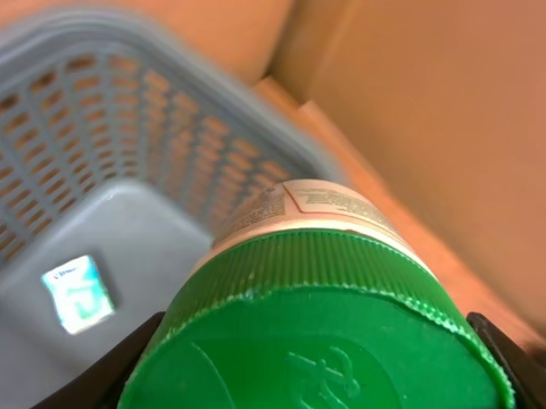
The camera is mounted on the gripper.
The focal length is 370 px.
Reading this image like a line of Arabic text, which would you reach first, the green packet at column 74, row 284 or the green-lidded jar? the green-lidded jar
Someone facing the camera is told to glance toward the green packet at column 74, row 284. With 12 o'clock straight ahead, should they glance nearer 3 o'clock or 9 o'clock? 3 o'clock
